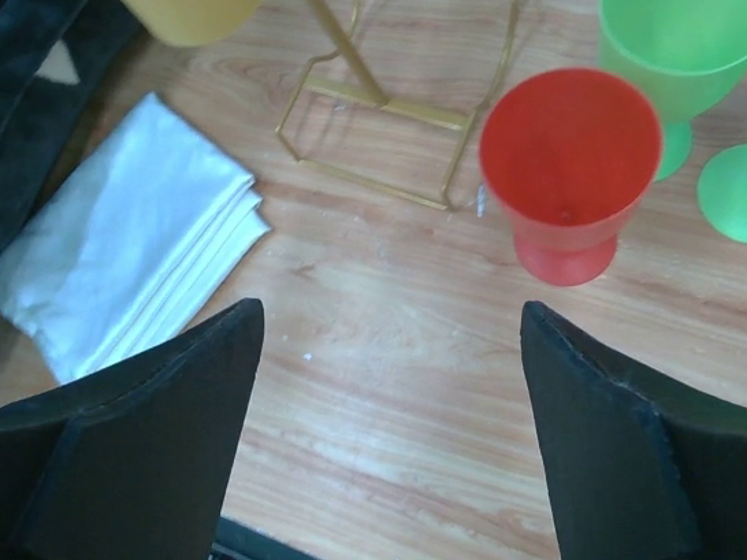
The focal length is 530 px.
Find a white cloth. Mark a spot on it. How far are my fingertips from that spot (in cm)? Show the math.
Where the fingertips would meet: pixel (390, 314), depth ≈ 14.9 cm
White cloth: pixel (118, 262), depth ≈ 47.8 cm
Ahead = object depth - fingertip depth = 47.8 - 14.9 = 32.9 cm
Right of the fingertips ≈ -26.1 cm
Down from the fingertips ≈ -0.3 cm
Distance = √(ahead² + right² + down²) = √(32.9² + (-26.1)² + (-0.3)²) = 42.0 cm
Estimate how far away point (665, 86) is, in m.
0.257
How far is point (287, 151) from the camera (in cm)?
47.8
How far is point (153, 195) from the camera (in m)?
0.488
